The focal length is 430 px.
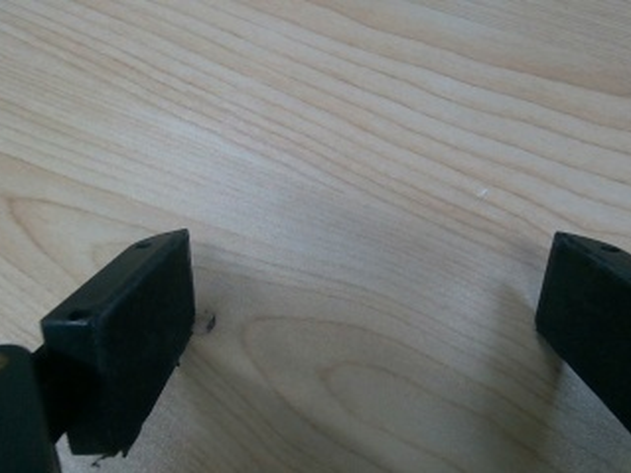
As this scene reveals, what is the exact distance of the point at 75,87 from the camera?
14.0 centimetres

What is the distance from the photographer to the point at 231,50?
14.6cm

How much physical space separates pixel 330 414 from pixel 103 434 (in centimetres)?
4.6

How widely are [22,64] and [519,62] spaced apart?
0.547 feet

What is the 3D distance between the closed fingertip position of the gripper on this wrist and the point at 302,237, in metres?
0.015

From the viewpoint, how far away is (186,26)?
15.2 cm

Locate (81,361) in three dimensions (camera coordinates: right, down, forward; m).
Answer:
(-0.033, 0.018, 0.061)

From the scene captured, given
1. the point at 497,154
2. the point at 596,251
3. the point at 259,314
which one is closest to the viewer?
the point at 596,251

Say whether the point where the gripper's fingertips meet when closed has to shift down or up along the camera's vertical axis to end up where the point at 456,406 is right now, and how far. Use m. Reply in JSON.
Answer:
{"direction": "down", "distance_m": 0.031}

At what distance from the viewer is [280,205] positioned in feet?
0.383

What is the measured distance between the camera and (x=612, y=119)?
12.8cm

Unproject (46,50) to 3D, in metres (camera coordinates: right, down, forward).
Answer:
(-0.093, -0.064, 0.148)

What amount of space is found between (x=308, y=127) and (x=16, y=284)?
0.290 feet

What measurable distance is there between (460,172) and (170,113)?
89mm

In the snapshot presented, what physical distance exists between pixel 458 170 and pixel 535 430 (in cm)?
6.8

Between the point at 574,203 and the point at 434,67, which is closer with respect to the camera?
the point at 574,203

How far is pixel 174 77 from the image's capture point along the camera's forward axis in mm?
141

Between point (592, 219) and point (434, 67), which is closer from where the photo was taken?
point (592, 219)

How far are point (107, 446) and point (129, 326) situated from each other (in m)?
0.018

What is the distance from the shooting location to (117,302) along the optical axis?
64 millimetres

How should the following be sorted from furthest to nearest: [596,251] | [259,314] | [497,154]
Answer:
[497,154], [259,314], [596,251]

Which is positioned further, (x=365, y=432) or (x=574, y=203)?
(x=574, y=203)

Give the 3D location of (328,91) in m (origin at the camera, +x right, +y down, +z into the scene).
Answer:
(0.004, -0.046, 0.136)

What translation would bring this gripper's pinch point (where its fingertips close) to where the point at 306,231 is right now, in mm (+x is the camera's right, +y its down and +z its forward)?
(-13, -8, 1)

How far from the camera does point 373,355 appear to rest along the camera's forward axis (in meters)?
0.098

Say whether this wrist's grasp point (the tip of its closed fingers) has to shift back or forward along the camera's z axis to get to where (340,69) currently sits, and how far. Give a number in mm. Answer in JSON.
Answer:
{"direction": "forward", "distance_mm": 28}

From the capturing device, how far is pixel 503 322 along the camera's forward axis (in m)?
0.101
